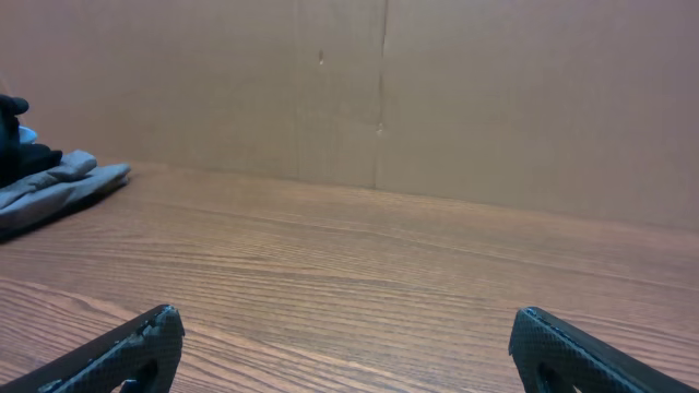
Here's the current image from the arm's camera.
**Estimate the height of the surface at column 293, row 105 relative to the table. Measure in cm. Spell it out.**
fourteen centimetres

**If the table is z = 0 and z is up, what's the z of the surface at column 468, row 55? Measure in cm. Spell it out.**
twenty-three centimetres

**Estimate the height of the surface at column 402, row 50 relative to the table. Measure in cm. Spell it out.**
twenty-four centimetres

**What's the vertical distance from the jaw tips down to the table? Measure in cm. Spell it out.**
nineteen centimetres

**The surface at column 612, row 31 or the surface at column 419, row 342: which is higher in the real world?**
the surface at column 612, row 31

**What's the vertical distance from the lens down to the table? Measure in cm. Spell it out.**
twenty-six centimetres

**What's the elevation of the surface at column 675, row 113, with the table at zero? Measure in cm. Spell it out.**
seventeen centimetres

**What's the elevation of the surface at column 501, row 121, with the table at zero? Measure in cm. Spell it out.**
fourteen centimetres

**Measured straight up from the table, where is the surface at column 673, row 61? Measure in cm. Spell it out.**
twenty-four centimetres

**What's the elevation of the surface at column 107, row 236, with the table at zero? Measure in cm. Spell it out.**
zero centimetres

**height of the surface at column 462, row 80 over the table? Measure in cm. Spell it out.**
twenty centimetres

